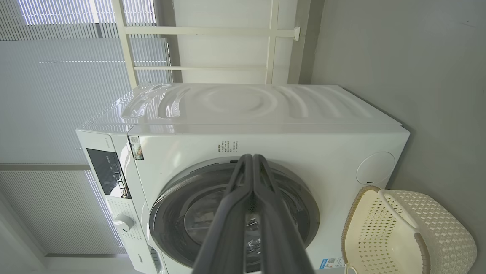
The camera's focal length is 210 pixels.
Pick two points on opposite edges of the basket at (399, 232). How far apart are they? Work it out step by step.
Physical size ≈ 26.9 cm
Edges: (343, 232), (468, 232)
Size in the image = 468 - 343 = 125 px
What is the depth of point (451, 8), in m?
0.396
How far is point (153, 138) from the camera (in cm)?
45.1
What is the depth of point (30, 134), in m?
1.293
